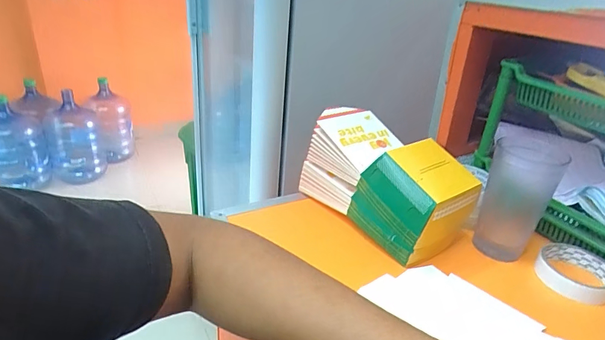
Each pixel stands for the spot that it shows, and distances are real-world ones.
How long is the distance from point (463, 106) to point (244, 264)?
497mm

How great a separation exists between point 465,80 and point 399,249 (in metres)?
0.33

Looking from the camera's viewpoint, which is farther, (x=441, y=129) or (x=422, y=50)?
(x=422, y=50)

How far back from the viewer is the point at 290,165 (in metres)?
1.22

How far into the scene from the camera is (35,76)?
6.232 ft

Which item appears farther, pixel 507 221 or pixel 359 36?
pixel 359 36

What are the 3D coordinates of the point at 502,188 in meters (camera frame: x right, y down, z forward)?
(0.256, 0.024, 0.505)

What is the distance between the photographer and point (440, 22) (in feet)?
2.41

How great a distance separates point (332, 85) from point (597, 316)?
1.940 ft

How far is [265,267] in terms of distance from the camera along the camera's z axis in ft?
1.04

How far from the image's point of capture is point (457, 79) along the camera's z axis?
64.0 centimetres

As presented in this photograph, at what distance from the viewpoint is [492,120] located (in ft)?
1.99

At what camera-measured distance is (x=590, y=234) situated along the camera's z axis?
506mm

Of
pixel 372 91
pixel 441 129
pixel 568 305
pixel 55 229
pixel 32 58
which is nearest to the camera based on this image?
pixel 55 229

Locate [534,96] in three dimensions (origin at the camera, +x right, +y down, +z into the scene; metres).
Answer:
(0.358, -0.114, 0.608)

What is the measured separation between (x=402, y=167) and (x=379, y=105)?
0.53 metres

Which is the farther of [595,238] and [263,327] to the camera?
[595,238]

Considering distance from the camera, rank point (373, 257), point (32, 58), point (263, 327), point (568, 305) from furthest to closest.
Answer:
point (32, 58) → point (373, 257) → point (568, 305) → point (263, 327)

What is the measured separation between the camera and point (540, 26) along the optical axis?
1.965ft

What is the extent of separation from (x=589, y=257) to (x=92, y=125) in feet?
6.55

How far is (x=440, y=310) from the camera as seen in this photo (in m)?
0.46

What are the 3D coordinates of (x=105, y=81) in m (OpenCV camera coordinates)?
(-1.008, -0.451, 2.013)

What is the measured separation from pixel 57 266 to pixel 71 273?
0.01 meters
